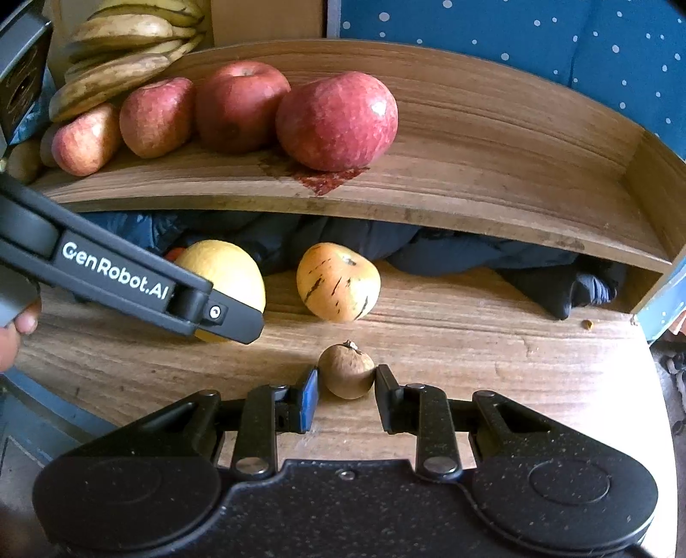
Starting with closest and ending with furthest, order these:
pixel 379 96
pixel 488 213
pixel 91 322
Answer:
pixel 379 96
pixel 488 213
pixel 91 322

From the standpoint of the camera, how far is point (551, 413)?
0.513ft

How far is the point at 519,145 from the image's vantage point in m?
0.211

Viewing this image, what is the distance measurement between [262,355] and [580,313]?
234mm

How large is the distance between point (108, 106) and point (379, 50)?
0.214 meters

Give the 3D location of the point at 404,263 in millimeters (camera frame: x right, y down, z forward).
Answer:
(38, -22, 211)

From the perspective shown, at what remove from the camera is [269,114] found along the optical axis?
16.7 centimetres

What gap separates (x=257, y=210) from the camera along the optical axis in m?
0.190

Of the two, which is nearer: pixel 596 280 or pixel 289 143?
pixel 289 143

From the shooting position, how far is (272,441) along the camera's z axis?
0.065m

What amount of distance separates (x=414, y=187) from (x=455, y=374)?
11.0 centimetres

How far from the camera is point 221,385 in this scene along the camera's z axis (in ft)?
0.547

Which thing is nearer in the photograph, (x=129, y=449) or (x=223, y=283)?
(x=129, y=449)

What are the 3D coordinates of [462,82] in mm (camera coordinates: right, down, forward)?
(85, -156, 185)

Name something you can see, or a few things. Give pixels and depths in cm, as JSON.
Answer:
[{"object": "small brown fruit", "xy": [347, 369], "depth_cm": 13.5}, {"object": "shelf", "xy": [472, 202], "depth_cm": 16.7}]

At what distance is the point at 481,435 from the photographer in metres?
0.075

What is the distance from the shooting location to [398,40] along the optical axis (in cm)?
17.4

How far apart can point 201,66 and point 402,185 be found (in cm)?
18.7
